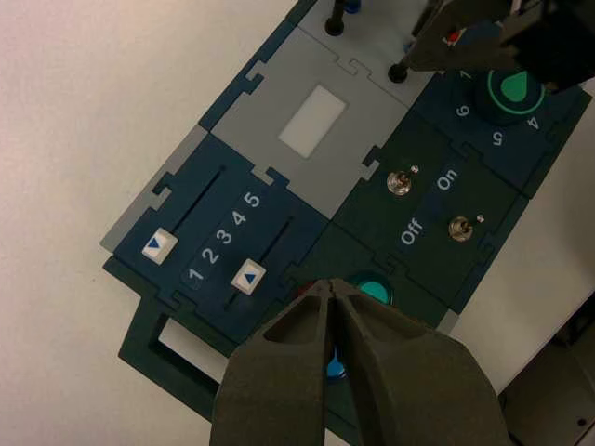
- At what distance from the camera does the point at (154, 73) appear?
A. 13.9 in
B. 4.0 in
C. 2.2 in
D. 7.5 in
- A
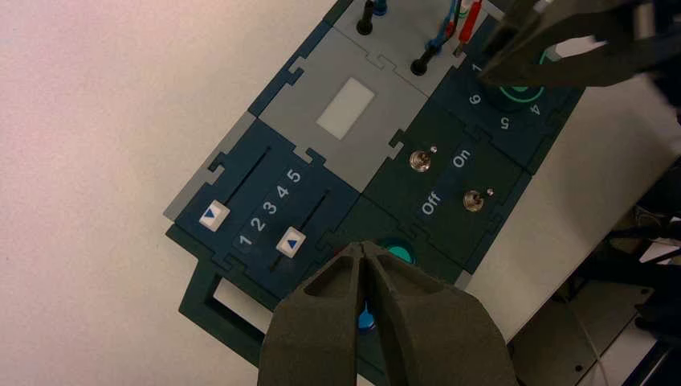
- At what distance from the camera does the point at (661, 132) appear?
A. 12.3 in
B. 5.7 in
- A
